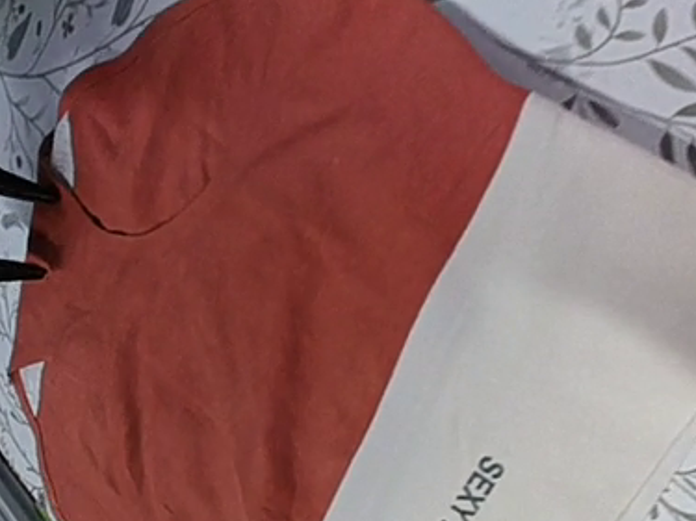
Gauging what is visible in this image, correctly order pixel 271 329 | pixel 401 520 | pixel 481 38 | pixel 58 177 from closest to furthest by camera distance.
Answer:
pixel 481 38
pixel 401 520
pixel 271 329
pixel 58 177

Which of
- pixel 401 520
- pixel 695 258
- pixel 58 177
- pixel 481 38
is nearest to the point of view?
pixel 695 258

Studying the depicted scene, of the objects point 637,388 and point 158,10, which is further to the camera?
point 158,10

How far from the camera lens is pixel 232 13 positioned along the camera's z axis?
20.6 cm

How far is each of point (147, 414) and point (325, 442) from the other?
0.091 meters

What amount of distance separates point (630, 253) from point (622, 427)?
1.69 inches

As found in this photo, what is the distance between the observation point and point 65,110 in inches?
10.54

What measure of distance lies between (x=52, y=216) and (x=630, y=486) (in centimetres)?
26.2

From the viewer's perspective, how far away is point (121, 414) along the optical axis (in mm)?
255

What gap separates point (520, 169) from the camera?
15.3 cm

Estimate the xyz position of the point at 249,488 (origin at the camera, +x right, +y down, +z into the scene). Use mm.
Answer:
(-35, 79, 210)

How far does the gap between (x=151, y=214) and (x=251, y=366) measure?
0.240 ft

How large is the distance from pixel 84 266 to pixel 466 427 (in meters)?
0.184

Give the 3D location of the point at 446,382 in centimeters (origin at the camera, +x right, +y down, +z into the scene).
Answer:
(2.7, 3.3, 16.9)

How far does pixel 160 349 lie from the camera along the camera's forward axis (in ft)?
0.775

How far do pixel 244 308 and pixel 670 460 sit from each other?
0.138 m

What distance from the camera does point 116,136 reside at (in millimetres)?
243

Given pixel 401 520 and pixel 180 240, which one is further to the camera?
pixel 180 240

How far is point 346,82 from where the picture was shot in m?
0.180

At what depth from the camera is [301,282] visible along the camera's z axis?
0.192 m

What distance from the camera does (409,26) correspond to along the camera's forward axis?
16.7 centimetres

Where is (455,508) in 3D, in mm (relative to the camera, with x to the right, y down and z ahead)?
(30, 71, 169)

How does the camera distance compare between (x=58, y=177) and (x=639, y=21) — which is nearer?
(x=639, y=21)
